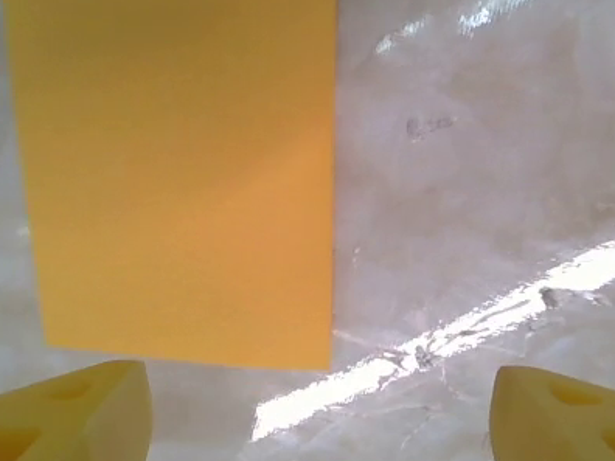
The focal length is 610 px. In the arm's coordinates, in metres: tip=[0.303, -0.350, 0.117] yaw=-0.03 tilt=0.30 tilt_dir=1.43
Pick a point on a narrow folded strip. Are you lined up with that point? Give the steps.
Narrow folded strip: pixel (173, 87)
Spot straight below the gripper: (309, 225)
Error right in the picture ≈ -0.042 m
Error up in the picture ≈ 0.044 m
Picture right, in the arm's axes = (cos(yaw), sin(yaw)) = (cos(-0.03), sin(-0.03)) = (1.000, -0.030)
Picture up, in the arm's axes = (-sin(yaw), cos(yaw)) = (0.030, 1.000)
Move = error right × picture right + error up × picture up = -0.042 × (1.000, -0.030) + 0.044 × (0.030, 1.000) = (-0.041, 0.045) m
New position = tip + move = (0.303, -0.350) + (-0.041, 0.045) = (0.262, -0.305) m
Distance to move = √((-0.041)² + 0.045²) = 0.061 m
Lined up (within 0.02 m)? 0.061 ≥ 0.02, so no
